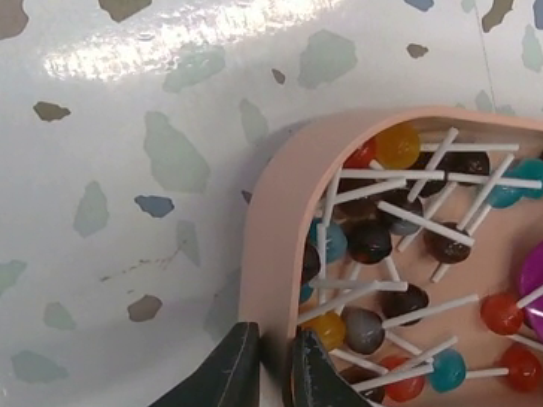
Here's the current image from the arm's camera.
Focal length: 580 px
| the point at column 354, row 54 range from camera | 189 mm |
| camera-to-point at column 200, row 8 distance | 172 mm |
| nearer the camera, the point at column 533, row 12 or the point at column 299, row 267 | The point at column 299, row 267 |
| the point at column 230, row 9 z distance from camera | 175 mm |
